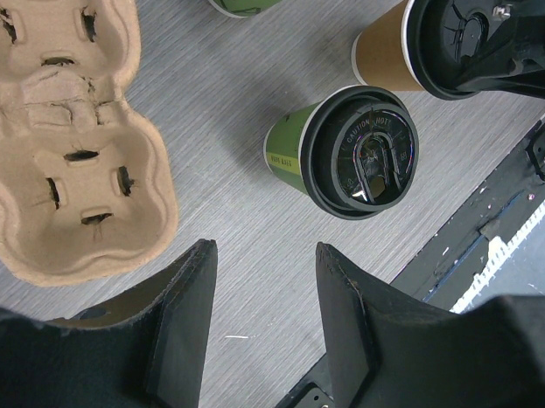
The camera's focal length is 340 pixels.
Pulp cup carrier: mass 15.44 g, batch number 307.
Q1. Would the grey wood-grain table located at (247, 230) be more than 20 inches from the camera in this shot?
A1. No.

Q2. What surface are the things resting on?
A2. A grey wood-grain tabletop.

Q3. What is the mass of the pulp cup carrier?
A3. The pulp cup carrier's mass is 15.44 g.

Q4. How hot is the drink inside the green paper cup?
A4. I can't tell how hot it is, or even whether there is a drink inside, from a photo.

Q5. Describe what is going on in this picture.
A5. A green paper cup with a black lid stands near the middle of the view, with a moulded-pulp cup carrier to its left. A brown cup with a black lid is at the upper right, next to a black mechanical part, and part of another green item shows at the top edge. Two dark gripper fingers reach in from the bottom.

